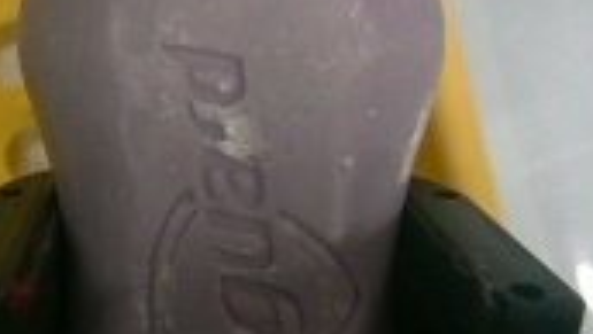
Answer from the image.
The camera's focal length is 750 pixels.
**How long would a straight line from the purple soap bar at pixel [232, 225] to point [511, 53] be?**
89mm

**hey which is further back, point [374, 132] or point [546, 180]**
point [546, 180]

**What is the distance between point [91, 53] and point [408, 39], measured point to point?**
32mm

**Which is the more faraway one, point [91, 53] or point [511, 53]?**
point [511, 53]

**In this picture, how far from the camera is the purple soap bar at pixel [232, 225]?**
72mm

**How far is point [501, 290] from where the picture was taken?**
74mm

